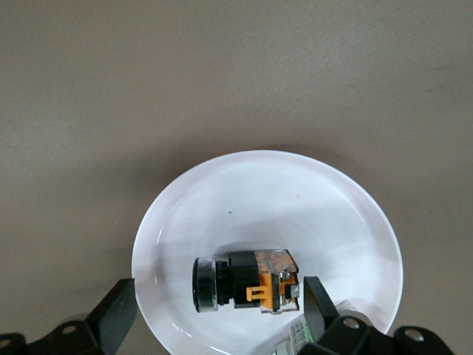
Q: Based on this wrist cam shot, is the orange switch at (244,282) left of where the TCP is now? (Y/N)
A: N.
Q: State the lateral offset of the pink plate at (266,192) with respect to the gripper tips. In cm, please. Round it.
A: Looks like 3 cm to the right.
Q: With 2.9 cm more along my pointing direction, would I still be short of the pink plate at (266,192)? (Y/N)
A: Y.
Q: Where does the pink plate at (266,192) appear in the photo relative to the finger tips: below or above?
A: In the photo, the pink plate at (266,192) is above the finger tips.
